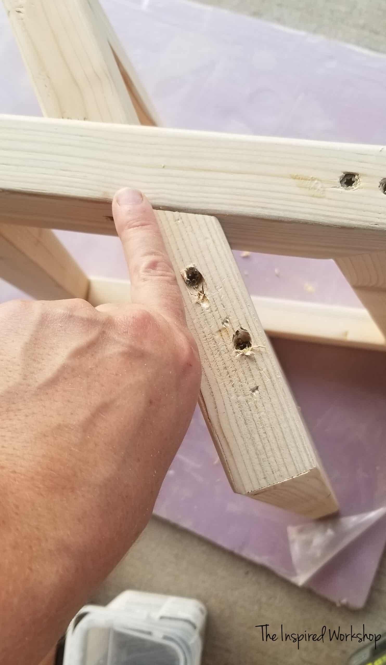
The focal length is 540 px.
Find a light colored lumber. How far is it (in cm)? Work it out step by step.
Pixel: (242, 376)
Edge pixels: (180, 214), (297, 512)
Size in the image = √((297 − 180)² + (512 − 214)²) = 320 px
Real size ≈ 18.0 cm
Depth = focal length × real size ÷ size in the image = 540 × 18.0 ÷ 320 = 30.4 cm
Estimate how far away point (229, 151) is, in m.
0.29
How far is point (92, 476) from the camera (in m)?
0.26
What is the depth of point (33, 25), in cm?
35.8
